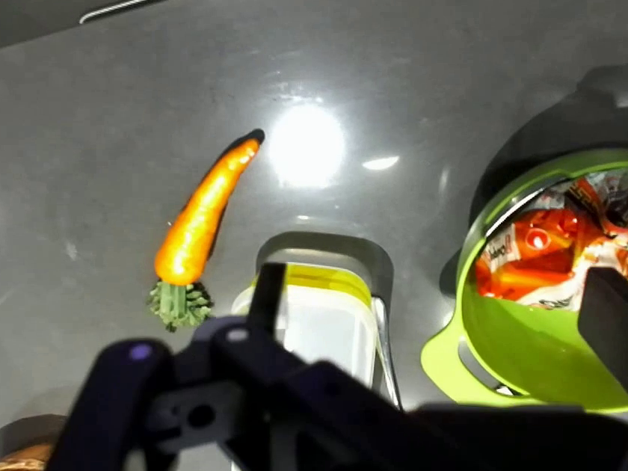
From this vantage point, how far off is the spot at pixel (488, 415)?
About 9.4 centimetres.

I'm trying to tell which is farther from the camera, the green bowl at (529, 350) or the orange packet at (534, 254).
Farther: the green bowl

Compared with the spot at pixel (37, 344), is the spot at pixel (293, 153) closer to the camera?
Yes.

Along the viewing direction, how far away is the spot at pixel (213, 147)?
It's roughly 43.0 centimetres from the lens.

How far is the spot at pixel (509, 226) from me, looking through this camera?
Estimated at 33.5 centimetres.

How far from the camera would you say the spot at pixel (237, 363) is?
I'd say 10.7 centimetres.

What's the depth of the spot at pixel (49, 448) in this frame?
That's 59.9 centimetres.

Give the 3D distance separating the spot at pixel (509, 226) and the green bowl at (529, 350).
About 14.2 centimetres apart.

